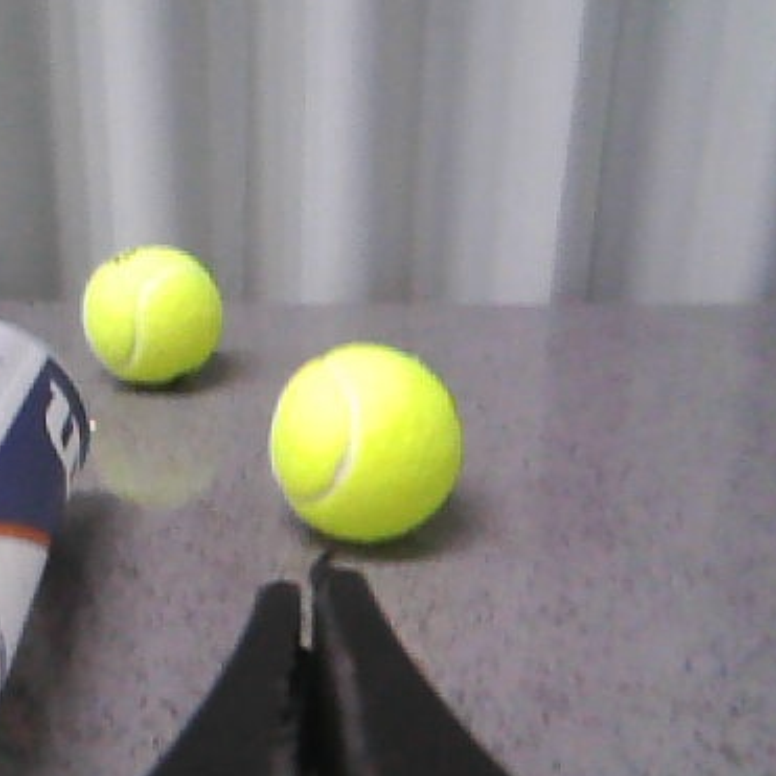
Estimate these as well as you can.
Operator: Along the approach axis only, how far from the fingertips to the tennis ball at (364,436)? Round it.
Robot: 20 cm
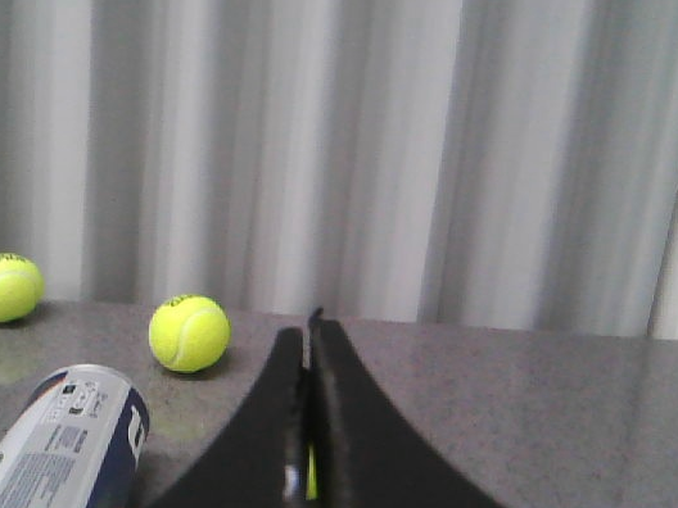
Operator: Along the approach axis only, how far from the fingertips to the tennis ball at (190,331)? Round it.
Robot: 36 cm
